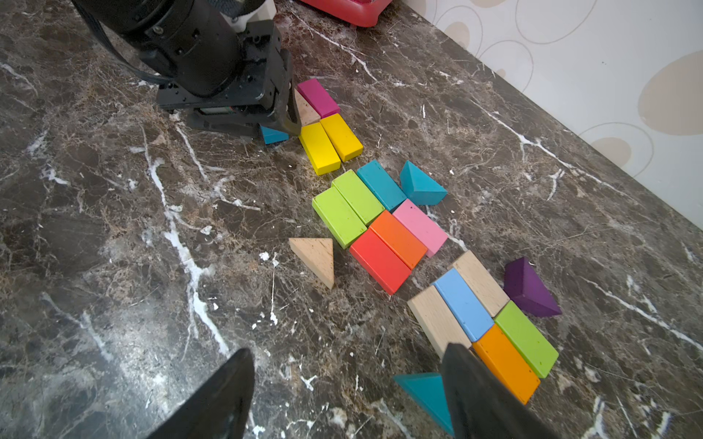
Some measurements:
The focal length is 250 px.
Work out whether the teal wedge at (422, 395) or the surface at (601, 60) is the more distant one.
the surface at (601, 60)
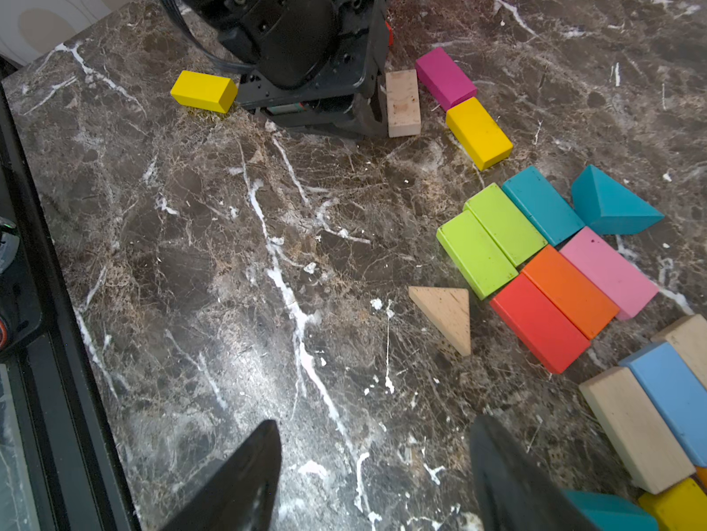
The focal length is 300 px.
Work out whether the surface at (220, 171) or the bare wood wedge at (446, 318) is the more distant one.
the surface at (220, 171)
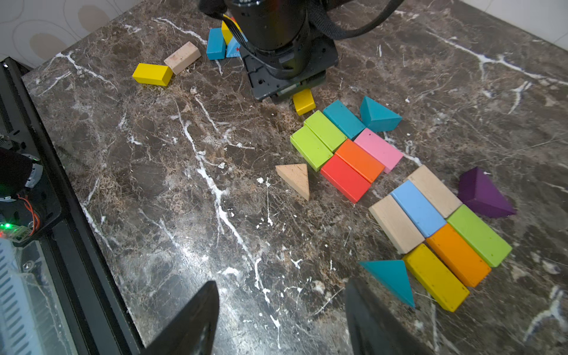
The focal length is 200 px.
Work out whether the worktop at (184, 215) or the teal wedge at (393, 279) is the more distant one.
the worktop
